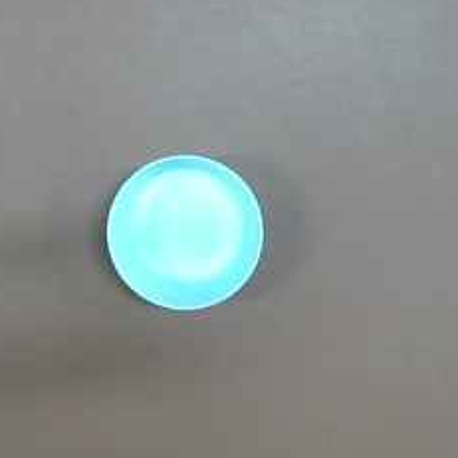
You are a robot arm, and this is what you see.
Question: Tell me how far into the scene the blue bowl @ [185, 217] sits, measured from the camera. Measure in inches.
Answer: 24.6

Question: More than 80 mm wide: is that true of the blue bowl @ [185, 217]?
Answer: Yes.

